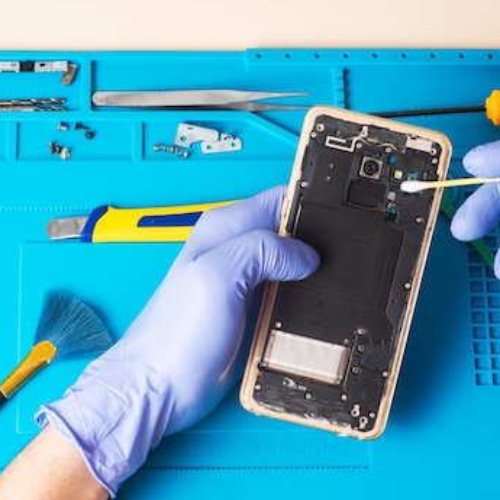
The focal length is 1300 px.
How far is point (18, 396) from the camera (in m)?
0.693
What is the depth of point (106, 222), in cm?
70.4
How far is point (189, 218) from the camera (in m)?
0.703
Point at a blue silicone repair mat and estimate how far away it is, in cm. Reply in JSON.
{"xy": [232, 461], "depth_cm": 69.1}
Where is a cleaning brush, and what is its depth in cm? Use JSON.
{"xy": [50, 345], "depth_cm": 69.3}
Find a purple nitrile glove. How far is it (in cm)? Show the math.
Position in the image: (178, 341)
Endpoints: (86, 460), (283, 187)
Size in pixels = √((283 - 86)² + (460 - 187)²) = 337 px
Physical size ≈ 17.1 cm
Distance = focal length · physical size / size in pixels = 1300 · 17.1 / 337 = 66.0 cm
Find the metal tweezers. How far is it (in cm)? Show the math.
Position in the image: (193, 100)
Endpoints: (92, 97), (306, 106)
Size in pixels = √((306 - 92)² + (106 - 97)²) = 214 px
Physical size ≈ 12.0 cm
Distance = focal length · physical size / size in pixels = 1300 · 12.0 / 214 = 72.9 cm
